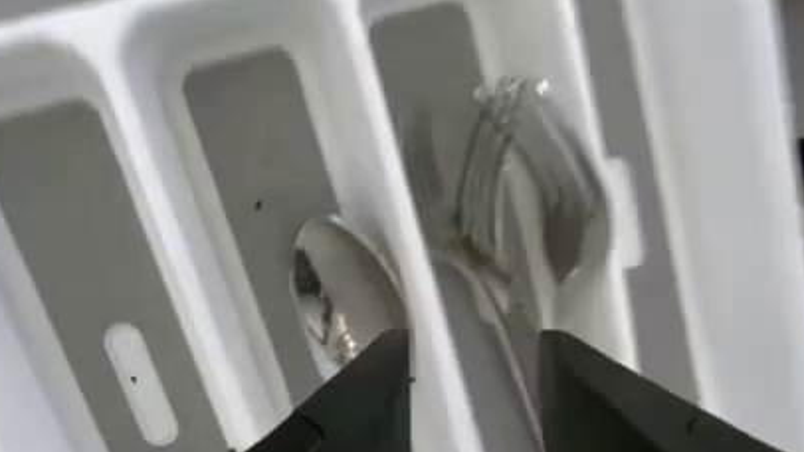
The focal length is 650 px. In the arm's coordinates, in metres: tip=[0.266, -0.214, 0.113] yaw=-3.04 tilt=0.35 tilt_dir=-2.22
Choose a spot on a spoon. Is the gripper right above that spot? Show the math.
Spoon: at (333, 288)
Where the gripper would land: (378, 289)
Gap right in the picture ≈ -0.013 m
Gap up in the picture ≈ 0.000 m
Picture right, in the arm's axes = (cos(yaw), sin(yaw)) = (cos(-3.04), sin(-3.04)) = (-0.995, -0.101)
Picture up, in the arm's axes = (-sin(yaw), cos(yaw)) = (0.101, -0.995)
Move = gap right × picture right + gap up × picture up = -0.013 × (-0.995, -0.101) + 0.000 × (0.101, -0.995) = (0.013, 0.001) m
Target = tip + move = (0.266, -0.214) + (0.013, 0.001) = (0.279, -0.213) m
Length of the move = √(0.013² + 0.001²) = 0.013 m
Lined up (within 0.02 m)? 0.013 < 0.02, so yes
